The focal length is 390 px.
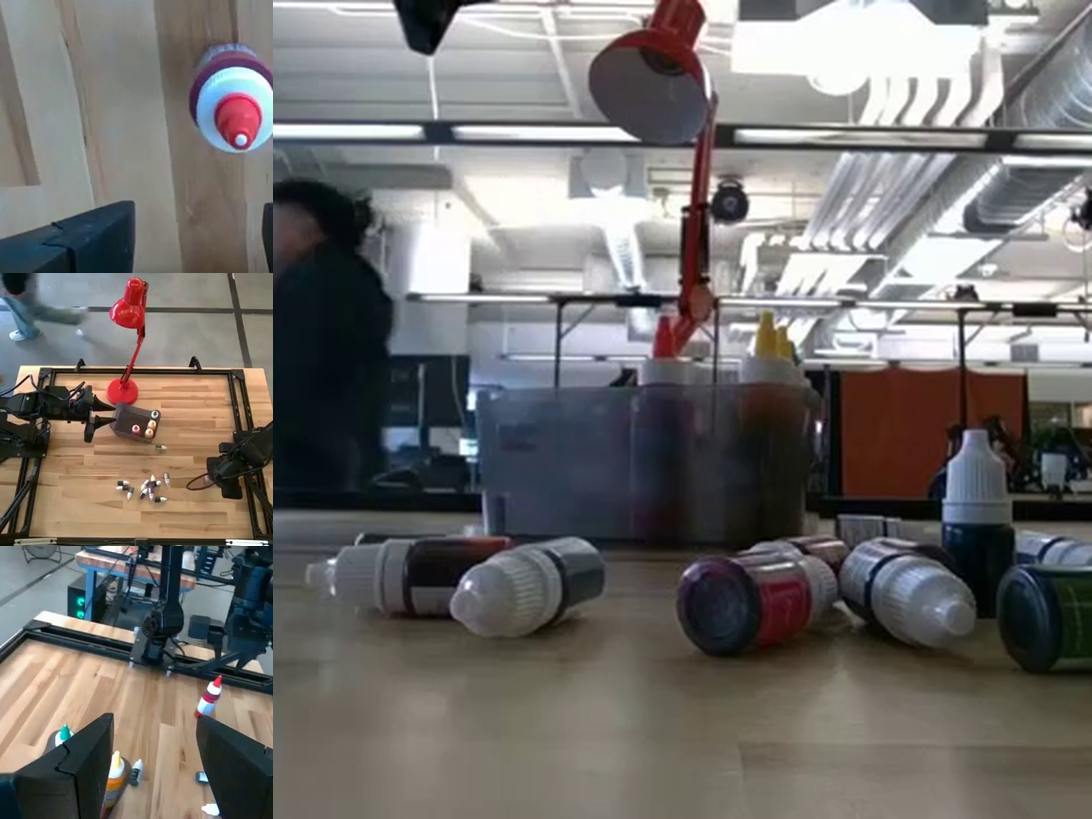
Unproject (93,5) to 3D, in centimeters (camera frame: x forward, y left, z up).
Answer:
(22.1, 2.3, 7.2)

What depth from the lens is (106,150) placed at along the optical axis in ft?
0.807

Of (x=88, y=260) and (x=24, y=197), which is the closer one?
(x=88, y=260)

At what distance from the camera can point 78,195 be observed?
0.850 feet

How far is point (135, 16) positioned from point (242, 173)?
0.111 meters

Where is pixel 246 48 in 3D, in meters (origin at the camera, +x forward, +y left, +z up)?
(0.208, -0.060, 0.047)

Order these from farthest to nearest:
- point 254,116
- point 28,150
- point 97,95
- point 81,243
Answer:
1. point 28,150
2. point 97,95
3. point 254,116
4. point 81,243

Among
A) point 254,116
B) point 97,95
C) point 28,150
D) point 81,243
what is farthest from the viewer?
point 28,150

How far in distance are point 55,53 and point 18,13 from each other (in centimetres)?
3.0

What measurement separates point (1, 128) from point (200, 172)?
0.421ft

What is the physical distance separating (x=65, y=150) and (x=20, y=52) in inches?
2.54

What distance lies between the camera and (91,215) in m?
0.093

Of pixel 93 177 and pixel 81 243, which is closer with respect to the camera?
pixel 81 243

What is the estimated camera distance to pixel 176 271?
263 millimetres

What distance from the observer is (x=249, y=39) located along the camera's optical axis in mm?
210

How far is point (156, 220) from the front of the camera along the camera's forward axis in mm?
254

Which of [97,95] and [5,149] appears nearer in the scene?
[97,95]

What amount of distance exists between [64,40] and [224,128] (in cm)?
13.7

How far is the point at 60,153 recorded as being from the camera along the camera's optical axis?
25.2 cm

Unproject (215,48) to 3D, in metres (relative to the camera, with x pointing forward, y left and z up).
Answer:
(0.212, -0.043, 0.048)

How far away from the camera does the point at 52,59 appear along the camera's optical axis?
0.235 m

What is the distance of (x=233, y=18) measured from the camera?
20.8 cm

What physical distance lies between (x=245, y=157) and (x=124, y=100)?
8.0 centimetres
